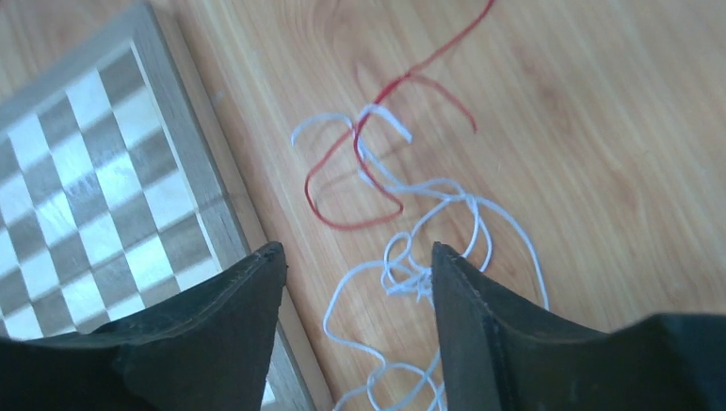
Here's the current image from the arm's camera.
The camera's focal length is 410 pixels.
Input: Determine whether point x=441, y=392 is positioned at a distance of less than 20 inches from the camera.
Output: yes
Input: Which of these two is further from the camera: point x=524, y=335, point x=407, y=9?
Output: point x=407, y=9
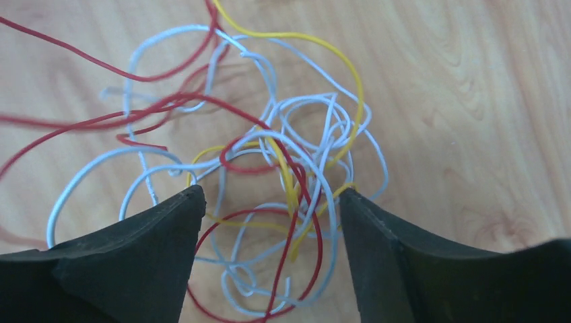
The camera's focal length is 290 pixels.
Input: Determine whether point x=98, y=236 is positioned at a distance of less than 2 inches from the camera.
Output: no
